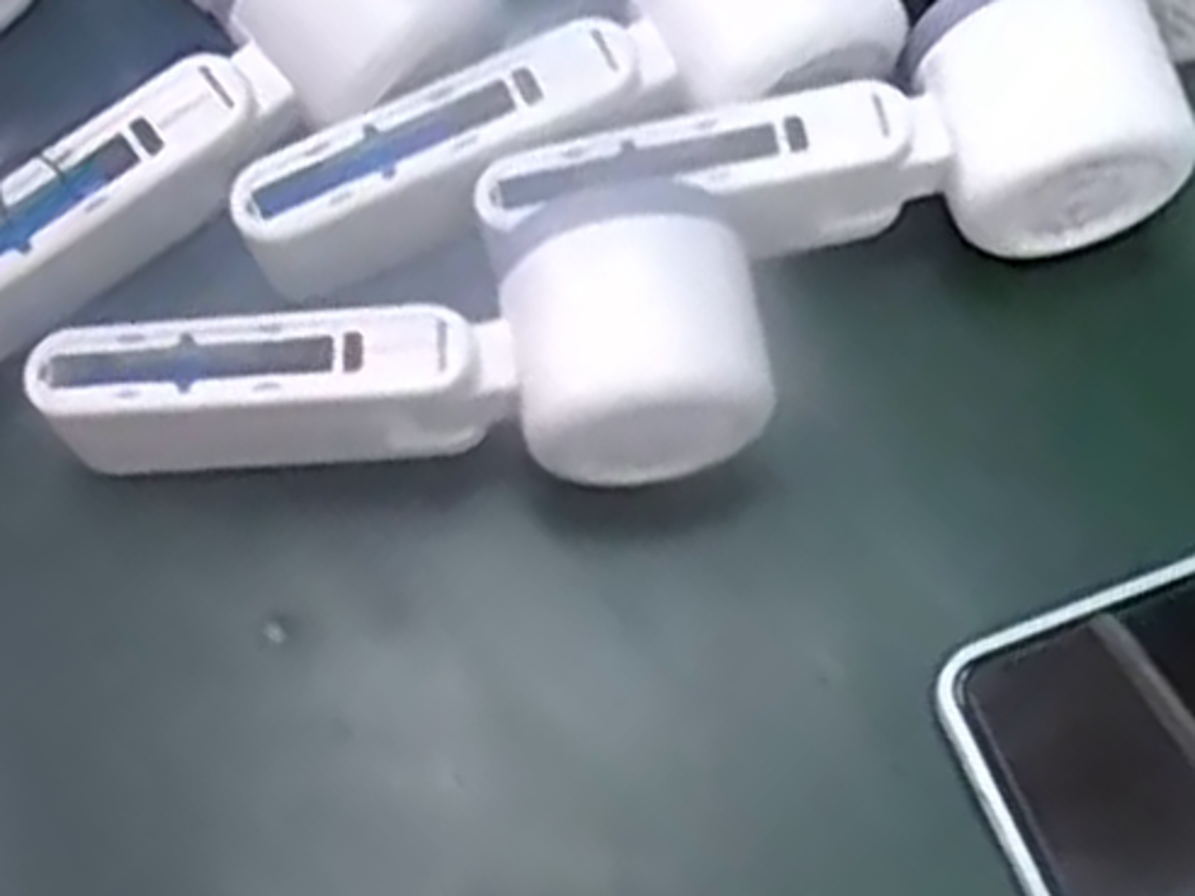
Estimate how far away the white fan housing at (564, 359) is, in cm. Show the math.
Opposite edges: (61, 444), (754, 279)
Real span ≈ 16.5 cm
Apparent span = √((754 − 61)² + (444 − 279)²) = 712 px
Focal length ≈ 1860 px
Distance = focal length × real span ÷ apparent span = 1860 × 16.5 ÷ 712 = 43.1 cm
